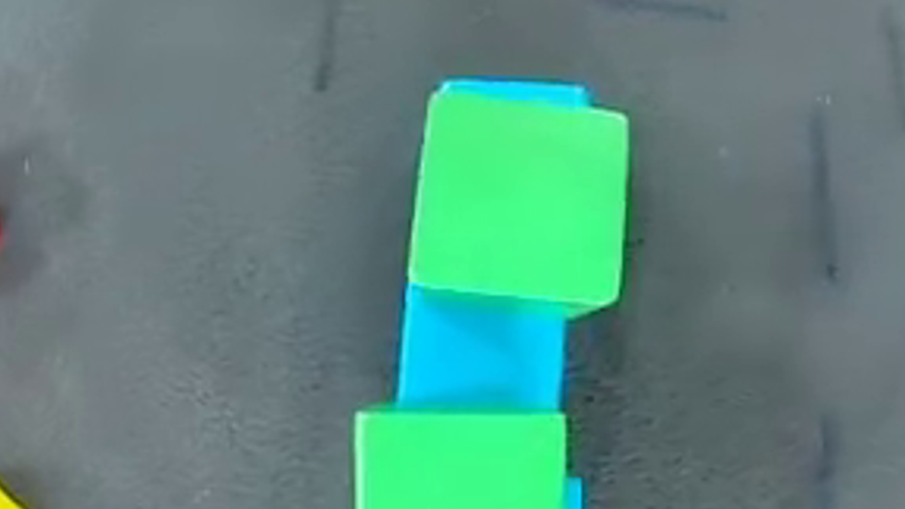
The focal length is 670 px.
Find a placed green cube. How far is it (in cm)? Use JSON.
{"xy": [523, 193], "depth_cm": 9.4}
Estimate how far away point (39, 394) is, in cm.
13.4
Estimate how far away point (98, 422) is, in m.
0.136
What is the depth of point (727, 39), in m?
0.161
